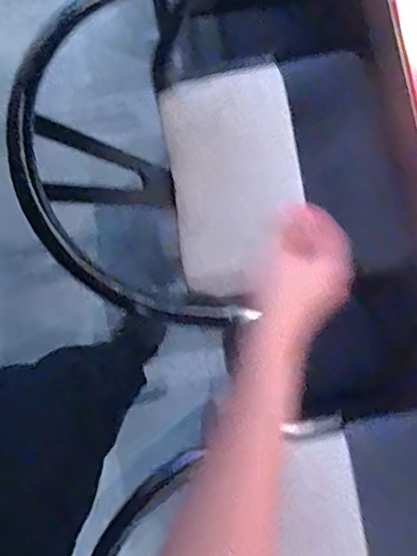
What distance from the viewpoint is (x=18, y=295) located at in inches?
56.18

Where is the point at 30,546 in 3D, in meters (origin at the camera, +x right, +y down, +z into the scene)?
(-0.185, 0.280, 0.655)

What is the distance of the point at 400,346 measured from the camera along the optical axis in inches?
37.15

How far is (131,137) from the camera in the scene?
147.6cm

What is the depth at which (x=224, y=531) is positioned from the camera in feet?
1.38

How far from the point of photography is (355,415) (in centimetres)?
95.9

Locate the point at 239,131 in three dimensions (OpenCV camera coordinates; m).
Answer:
(0.056, -0.268, 1.017)

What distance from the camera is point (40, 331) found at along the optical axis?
144.7 centimetres

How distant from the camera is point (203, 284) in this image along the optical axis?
100.1 cm

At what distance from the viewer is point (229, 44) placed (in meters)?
1.33

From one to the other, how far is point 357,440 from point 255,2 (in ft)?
3.10

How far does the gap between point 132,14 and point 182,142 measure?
0.49 metres

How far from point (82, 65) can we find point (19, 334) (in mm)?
670

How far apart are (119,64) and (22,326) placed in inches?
26.85

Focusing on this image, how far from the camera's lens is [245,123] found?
3.319ft

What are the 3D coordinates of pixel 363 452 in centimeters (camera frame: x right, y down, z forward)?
(25.3, 28.1, 94.9)

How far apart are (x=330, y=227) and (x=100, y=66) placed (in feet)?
3.46
